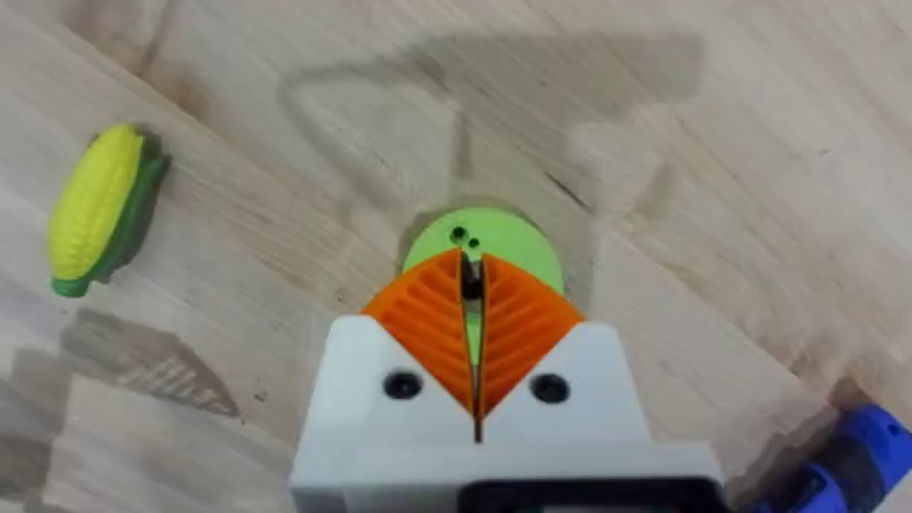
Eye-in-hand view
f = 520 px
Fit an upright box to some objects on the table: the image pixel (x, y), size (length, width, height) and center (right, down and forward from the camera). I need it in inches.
1. yellow toy corn: [101, 217]; [3.6, 1.3, 1.2]; [-7.0, -0.9, 10.5] in

